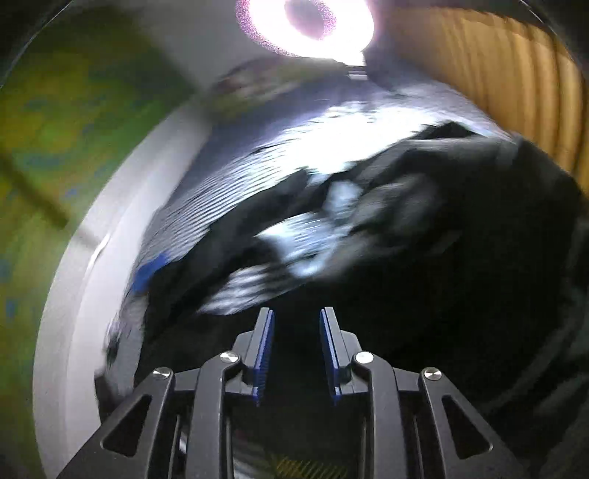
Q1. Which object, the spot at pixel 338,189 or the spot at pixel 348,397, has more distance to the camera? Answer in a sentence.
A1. Of the two, the spot at pixel 338,189 and the spot at pixel 348,397, the farther is the spot at pixel 338,189.

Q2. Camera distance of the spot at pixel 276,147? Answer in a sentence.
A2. From the viewpoint of this photo, the spot at pixel 276,147 is 63.8 centimeters away.

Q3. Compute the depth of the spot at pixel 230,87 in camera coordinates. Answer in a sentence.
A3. In camera coordinates, the spot at pixel 230,87 has a depth of 114.6 centimeters.

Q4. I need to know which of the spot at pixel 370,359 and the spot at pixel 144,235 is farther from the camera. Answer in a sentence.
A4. In this photo, of the spot at pixel 370,359 and the spot at pixel 144,235, the more distant one is the spot at pixel 144,235.

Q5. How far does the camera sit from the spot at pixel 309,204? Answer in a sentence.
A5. The camera is separated from the spot at pixel 309,204 by 33.6 centimeters.

